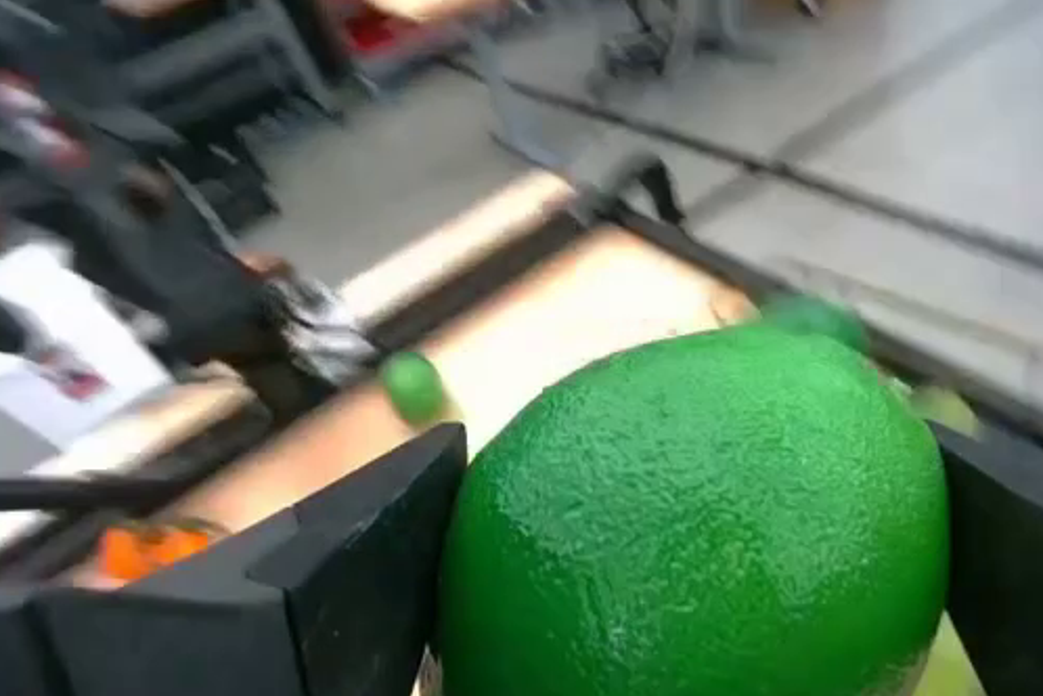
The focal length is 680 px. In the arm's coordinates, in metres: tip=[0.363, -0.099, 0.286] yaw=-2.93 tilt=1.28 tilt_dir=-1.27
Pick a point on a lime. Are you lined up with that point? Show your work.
Lime: at (698, 516)
Going straight down, the gripper lands at: (677, 445)
Offset right in the picture ≈ 0.005 m
Offset up in the picture ≈ -0.029 m
Picture right, in the arm's axes = (cos(yaw), sin(yaw)) = (cos(-2.93), sin(-2.93)) = (-0.978, -0.210)
Picture up, in the arm's axes = (-sin(yaw), cos(yaw)) = (0.210, -0.978)
Move = offset right × picture right + offset up × picture up = 0.005 × (-0.978, -0.210) + (-0.029) × (0.210, -0.978) = (-0.011, 0.027) m
Goal = tip + move = (0.363, -0.099) + (-0.011, 0.027) = (0.352, -0.072) m
Length of the move = √((-0.011)² + 0.027²) = 0.029 m
Lined up (within 0.02 m)? 0.029 ≥ 0.02, so no
